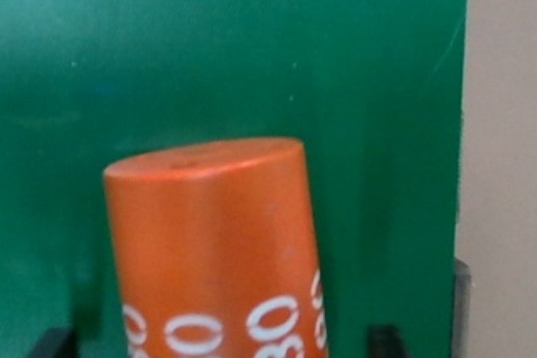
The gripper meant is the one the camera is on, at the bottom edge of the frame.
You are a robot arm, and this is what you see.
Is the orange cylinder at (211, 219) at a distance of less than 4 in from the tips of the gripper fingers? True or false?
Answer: true
